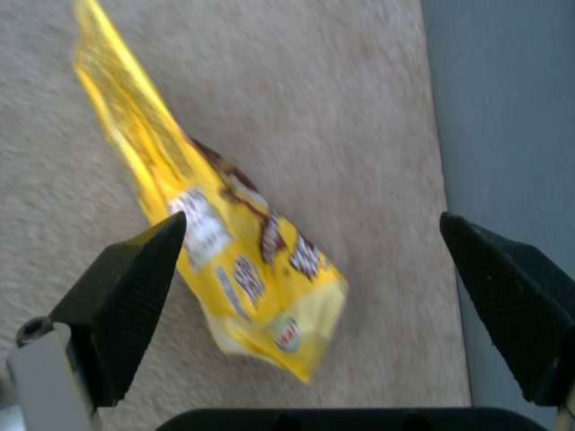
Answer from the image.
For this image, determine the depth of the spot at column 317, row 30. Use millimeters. Roughly 272 millimeters.
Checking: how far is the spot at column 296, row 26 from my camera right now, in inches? It's roughly 10.3 inches from the lens.
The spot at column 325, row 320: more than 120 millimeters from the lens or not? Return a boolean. true
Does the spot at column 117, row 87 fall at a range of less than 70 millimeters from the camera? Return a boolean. false
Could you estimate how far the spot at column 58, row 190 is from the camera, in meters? Looks like 0.153 meters.
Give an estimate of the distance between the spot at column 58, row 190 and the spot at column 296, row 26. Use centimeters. About 20.4 centimeters apart.
